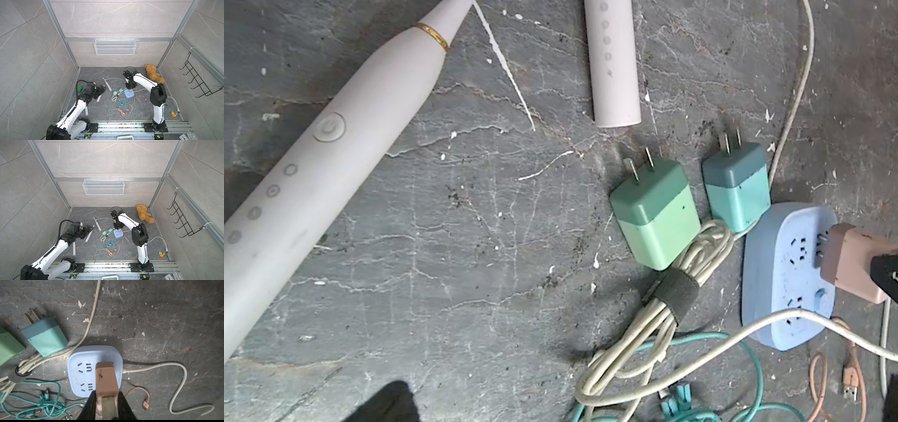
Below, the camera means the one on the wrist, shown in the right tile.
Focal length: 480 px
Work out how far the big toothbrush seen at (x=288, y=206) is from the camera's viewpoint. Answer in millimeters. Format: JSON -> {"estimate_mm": 174}
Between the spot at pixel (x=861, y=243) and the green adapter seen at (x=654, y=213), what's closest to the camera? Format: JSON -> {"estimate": "green adapter seen at (x=654, y=213)"}
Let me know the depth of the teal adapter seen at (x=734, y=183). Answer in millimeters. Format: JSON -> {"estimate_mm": 290}
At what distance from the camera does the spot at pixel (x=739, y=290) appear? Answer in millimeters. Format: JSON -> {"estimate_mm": 351}
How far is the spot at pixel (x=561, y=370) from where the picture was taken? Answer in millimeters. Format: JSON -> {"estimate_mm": 271}
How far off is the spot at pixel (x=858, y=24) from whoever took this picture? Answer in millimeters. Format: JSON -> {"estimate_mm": 405}
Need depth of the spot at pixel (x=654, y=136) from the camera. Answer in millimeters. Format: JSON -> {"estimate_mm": 284}
